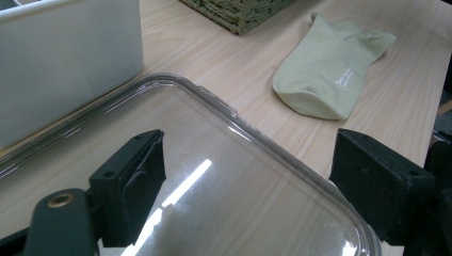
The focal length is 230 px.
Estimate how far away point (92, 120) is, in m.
0.158
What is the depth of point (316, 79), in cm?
21.9
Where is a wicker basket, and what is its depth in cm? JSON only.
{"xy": [239, 14], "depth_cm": 22.5}
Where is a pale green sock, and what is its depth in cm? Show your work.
Position in the image: (321, 73)
Endpoints: (298, 45), (361, 83)
Apparent span = √((361 − 298)² + (83 − 45)²) = 74 px
True span ≈ 7.5 cm
Distance from the camera = focal length × true span / apparent span = 230 × 7.5 / 74 = 23.3 cm
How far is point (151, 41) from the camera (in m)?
0.218
